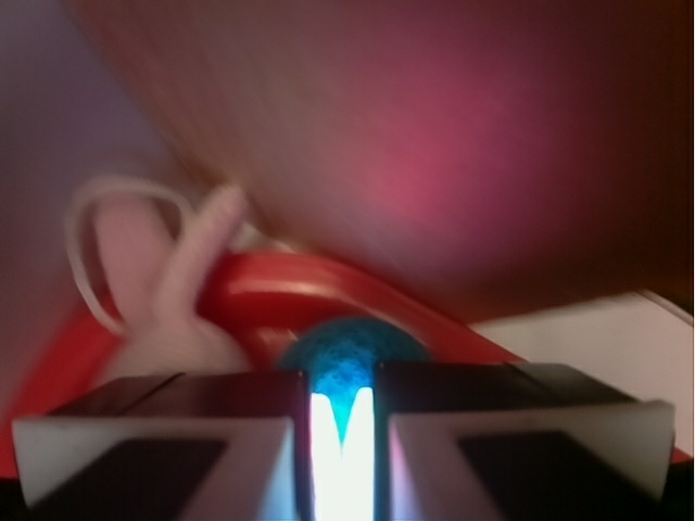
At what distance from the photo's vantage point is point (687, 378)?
0.105 metres

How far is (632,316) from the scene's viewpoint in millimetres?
109

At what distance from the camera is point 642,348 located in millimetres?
107

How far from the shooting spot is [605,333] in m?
0.107

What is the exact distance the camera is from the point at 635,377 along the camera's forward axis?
0.343ft

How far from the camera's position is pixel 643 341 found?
4.23 inches

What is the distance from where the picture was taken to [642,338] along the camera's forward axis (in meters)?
0.108

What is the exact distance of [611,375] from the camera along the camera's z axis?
0.104 meters
